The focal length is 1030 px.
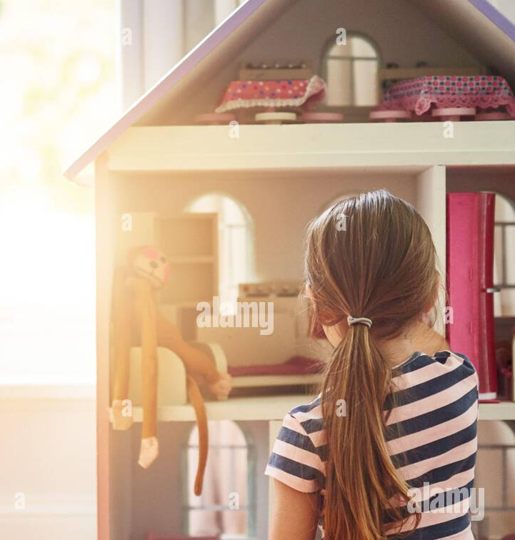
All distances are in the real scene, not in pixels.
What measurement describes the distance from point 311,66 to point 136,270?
0.56 metres

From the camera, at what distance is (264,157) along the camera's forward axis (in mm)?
1553

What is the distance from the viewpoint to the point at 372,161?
1544 millimetres

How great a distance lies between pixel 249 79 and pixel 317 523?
76 centimetres

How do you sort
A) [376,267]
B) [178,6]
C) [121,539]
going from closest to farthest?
[376,267]
[121,539]
[178,6]

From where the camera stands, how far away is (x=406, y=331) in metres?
1.24

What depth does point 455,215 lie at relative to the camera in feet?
5.27

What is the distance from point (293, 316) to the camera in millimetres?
1791

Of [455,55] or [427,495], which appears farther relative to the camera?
[455,55]

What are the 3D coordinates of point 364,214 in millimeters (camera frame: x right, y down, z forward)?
(125, -64, 1209)

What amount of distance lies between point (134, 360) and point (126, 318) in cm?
7

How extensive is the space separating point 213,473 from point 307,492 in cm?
75

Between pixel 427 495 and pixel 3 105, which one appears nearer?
pixel 427 495

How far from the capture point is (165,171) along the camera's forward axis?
5.17ft

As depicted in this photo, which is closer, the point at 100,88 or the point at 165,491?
the point at 165,491

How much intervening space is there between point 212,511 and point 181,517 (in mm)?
61

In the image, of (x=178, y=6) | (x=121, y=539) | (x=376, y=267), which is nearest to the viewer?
(x=376, y=267)

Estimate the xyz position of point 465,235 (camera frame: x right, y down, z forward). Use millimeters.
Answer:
(322, -53, 1603)

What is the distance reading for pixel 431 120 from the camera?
165cm

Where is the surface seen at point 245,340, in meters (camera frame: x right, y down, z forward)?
(-0.02, 0.12, 1.78)

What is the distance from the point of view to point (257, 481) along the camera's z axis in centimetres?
193

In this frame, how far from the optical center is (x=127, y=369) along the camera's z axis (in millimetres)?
1537

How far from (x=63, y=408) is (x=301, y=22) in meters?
0.89
